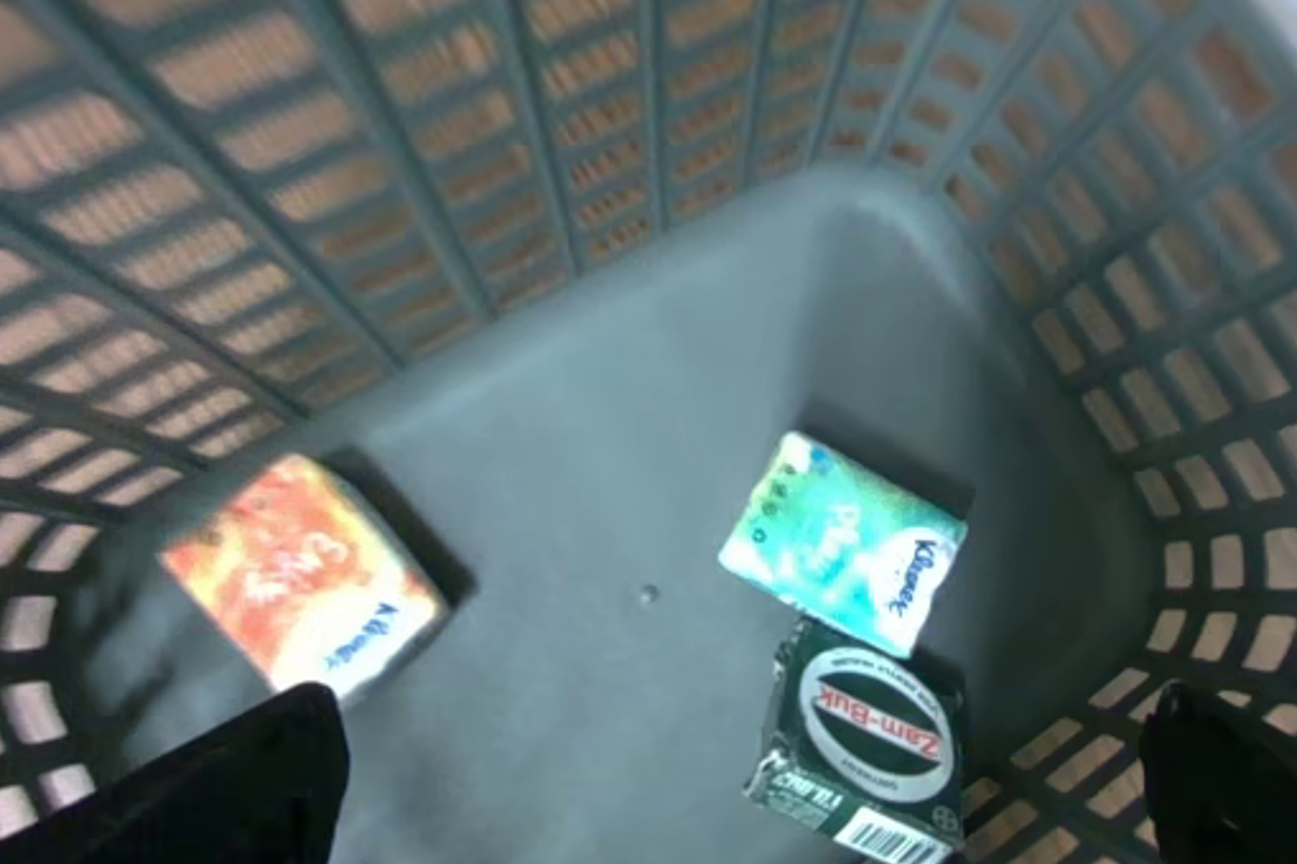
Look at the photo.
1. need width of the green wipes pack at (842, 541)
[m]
0.070 m
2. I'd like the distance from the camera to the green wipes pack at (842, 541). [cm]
28.5 cm
